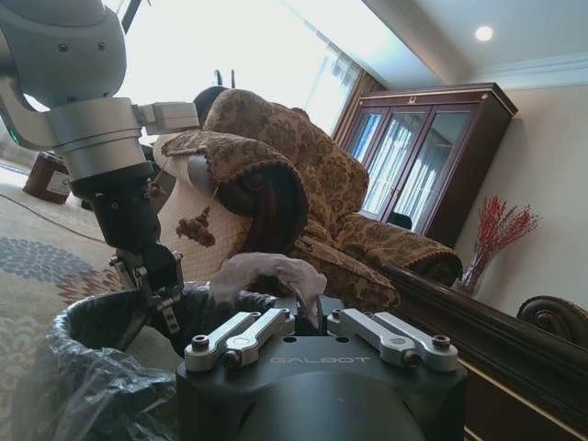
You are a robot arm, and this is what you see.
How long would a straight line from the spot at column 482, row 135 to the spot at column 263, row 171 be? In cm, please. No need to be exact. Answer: 250 cm
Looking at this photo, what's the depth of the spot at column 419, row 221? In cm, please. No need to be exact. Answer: 287 cm
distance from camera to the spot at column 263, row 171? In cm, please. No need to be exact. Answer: 99 cm
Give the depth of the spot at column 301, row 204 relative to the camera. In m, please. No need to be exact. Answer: 1.06 m
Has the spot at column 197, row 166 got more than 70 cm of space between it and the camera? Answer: yep
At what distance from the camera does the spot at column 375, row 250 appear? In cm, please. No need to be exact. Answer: 157 cm
